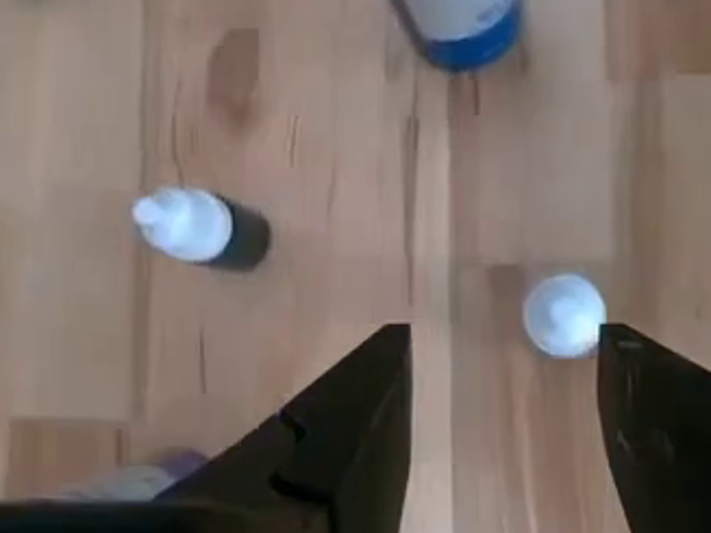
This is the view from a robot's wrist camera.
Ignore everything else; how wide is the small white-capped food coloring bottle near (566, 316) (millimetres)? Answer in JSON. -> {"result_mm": 18}
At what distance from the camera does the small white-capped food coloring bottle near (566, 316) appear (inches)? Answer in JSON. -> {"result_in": 5.8}
